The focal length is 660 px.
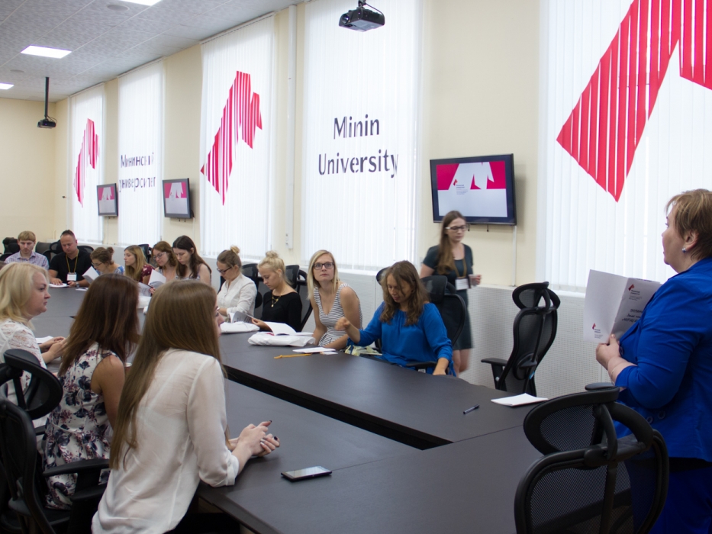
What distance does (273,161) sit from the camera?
7710 millimetres

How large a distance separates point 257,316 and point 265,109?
3173 millimetres

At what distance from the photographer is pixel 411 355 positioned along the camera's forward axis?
12.4ft

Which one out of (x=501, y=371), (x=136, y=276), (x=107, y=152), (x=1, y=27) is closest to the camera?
(x=501, y=371)

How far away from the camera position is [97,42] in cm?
890

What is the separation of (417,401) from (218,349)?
1.06 meters

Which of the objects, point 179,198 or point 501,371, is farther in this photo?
point 179,198

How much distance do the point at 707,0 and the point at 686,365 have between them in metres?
3.27

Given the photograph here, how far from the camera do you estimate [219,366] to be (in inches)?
73.5

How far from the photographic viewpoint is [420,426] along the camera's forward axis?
7.90 feet

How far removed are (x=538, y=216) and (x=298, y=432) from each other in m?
3.15

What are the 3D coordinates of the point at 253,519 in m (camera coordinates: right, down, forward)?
(-0.25, 0.62, 1.64)

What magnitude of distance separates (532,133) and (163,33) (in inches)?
215

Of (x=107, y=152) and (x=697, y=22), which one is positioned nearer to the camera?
(x=697, y=22)

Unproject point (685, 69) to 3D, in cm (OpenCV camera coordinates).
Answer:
(205, -123, 406)

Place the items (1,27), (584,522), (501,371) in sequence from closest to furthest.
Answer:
(584,522) < (501,371) < (1,27)

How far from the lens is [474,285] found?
16.2 feet

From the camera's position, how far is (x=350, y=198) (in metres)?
6.61

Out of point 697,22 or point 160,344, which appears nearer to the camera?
point 160,344

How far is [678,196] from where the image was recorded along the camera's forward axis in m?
1.77

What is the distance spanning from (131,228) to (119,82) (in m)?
2.46

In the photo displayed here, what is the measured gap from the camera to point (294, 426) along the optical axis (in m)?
2.45

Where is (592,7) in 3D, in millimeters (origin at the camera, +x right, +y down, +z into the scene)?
(1649, -1811, 4572)
